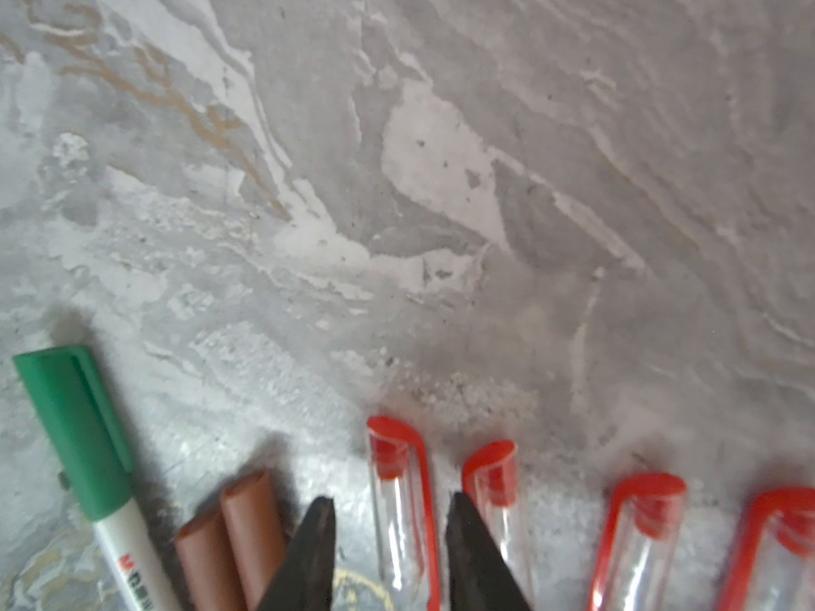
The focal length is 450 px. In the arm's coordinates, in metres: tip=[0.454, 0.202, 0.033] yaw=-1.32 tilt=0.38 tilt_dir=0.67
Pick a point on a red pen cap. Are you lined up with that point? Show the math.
Red pen cap: at (399, 538)
Where the gripper would land: (392, 484)
Error right in the picture ≈ 0.000 m
Error up in the picture ≈ -0.016 m
Picture right, in the arm's axes = (cos(yaw), sin(yaw)) = (cos(-1.32), sin(-1.32)) = (0.248, -0.969)
Picture up, in the arm's axes = (-sin(yaw), cos(yaw)) = (0.969, 0.248)
Move = error right × picture right + error up × picture up = 0.000 × (0.248, -0.969) + (-0.016) × (0.969, 0.248) = (-0.016, -0.004) m
New position = tip + move = (0.454, 0.202) + (-0.016, -0.004) = (0.438, 0.198) m
Distance to move = √((-0.016)² + (-0.004)²) = 0.016 m
Lined up (within 0.02 m)? 0.016 < 0.02, so yes
